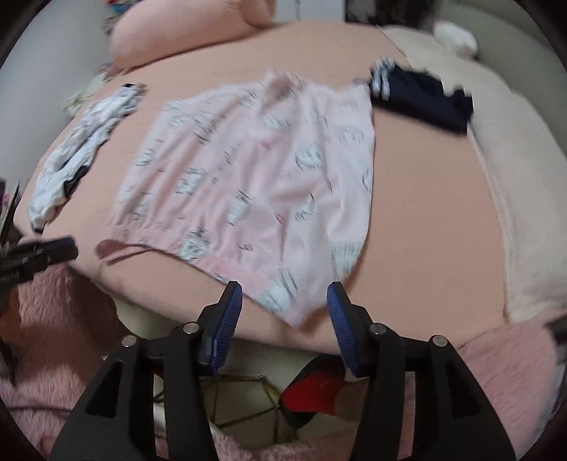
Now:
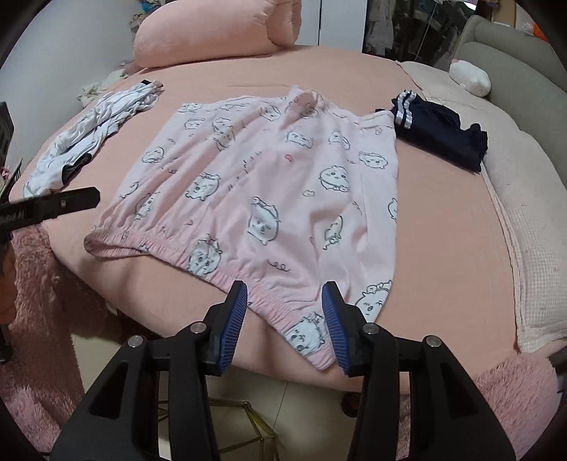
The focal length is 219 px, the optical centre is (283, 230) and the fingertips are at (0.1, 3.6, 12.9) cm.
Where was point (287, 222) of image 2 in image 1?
[266, 206]
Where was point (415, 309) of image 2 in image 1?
[390, 275]
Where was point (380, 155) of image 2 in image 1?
[357, 129]
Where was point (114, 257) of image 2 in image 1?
[122, 256]
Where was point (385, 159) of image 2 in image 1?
[361, 133]
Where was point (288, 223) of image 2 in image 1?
[267, 207]
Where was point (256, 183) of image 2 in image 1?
[238, 173]
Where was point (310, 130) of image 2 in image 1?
[288, 112]
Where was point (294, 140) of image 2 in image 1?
[271, 125]
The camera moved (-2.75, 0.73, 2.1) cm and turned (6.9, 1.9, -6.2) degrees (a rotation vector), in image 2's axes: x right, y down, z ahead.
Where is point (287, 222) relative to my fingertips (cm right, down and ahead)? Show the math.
In image 1: (266, 206)
Lens distortion: small
With the camera's turn undone = (266, 206) rotated by (-6.9, -1.9, 6.2) degrees = (260, 230)
Shift in x = 260 - 287 = -27 px
Pixels from centre = 260 - 283 = -23 px
Depth = (focal length * move right - pixels from centre * move ahead) / shift = (219 * (-2.75) - (-23) * 2.1) / (-27) = (-602.25 - (-48.3)) / (-27) = -553.95 / (-27) = 20.5 cm
Right of the camera = (x - centre x) * depth / focal length = (287 - 283) * 20.5 / 219 = 0.4 cm
Down from the camera = (y - centre y) * depth / focal length = (222 - 230) * 20.5 / 219 = -0.7 cm
From the fingertips = (right, down, depth) - fingertips = (0.4, -0.7, 20.5) - (0.1, 3.6, 12.9) = (0.3, -4.3, 7.6) cm
If I closed now, would that point be between the fingertips? no
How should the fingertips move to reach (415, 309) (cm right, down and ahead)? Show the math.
In image 1: (390, 275)
Lens distortion: too large to triangulate
Depth: about 15.8 cm
Right of the camera: about 11.7 cm
Down from the camera: about 6.9 cm
From the fingertips = (right, down, depth) - fingertips = (11.7, 6.9, 15.8) - (0.1, 3.6, 12.9) = (11.6, 3.3, 2.9) cm
If I closed now, would that point be between the fingertips? no
